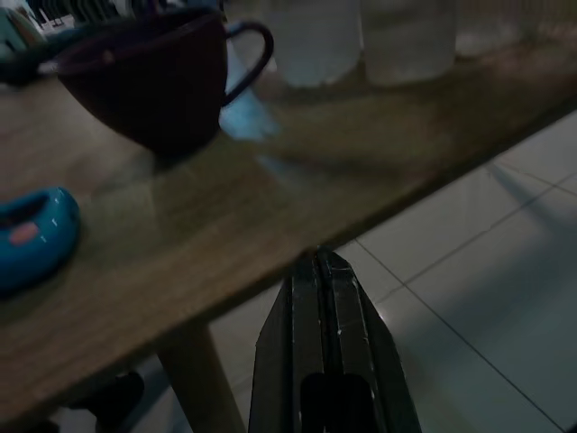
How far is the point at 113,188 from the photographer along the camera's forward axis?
19.9cm

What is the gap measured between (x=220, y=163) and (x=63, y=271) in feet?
0.291

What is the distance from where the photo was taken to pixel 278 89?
0.246m

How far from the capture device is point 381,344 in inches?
2.73

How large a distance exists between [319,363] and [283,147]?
137mm

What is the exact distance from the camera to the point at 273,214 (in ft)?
0.479

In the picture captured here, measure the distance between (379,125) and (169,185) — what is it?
0.367 ft

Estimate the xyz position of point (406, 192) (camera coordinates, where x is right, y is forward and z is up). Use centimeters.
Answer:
(4.5, 13.9, 1.0)

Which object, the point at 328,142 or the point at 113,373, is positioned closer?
the point at 113,373

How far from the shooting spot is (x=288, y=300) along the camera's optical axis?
8.2cm

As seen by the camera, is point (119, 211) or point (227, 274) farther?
point (119, 211)

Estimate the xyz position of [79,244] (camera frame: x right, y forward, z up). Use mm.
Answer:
(-95, 162, -12)

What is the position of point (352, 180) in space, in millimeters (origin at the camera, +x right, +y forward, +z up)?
(26, 150, 16)

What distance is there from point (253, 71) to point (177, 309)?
147 millimetres

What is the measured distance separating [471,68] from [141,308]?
0.694ft

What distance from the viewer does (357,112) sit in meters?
0.198

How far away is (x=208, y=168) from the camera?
19.0 cm

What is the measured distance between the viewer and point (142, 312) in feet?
0.402

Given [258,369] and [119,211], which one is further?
[119,211]

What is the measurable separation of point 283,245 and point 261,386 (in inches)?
2.67

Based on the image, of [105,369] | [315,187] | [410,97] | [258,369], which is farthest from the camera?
[410,97]

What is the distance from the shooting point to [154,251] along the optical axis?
0.147 meters

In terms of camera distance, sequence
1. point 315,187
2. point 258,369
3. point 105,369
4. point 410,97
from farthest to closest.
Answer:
point 410,97 → point 315,187 → point 105,369 → point 258,369
